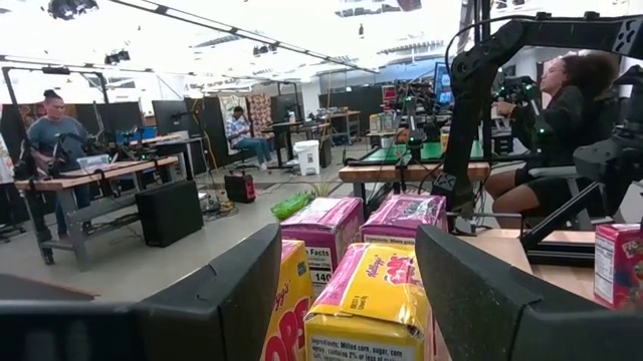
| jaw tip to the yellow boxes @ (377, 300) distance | 0.029 meters |
